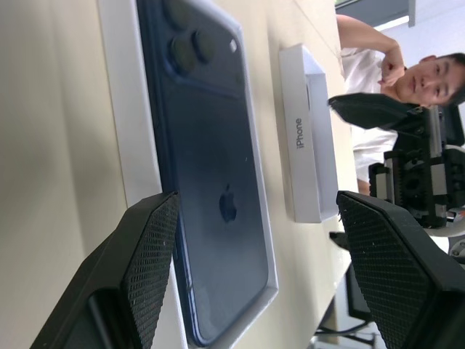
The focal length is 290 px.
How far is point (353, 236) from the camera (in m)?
0.092
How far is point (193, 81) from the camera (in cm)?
13.1
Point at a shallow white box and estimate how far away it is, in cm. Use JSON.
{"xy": [310, 147], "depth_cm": 28.6}
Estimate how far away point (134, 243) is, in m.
0.067
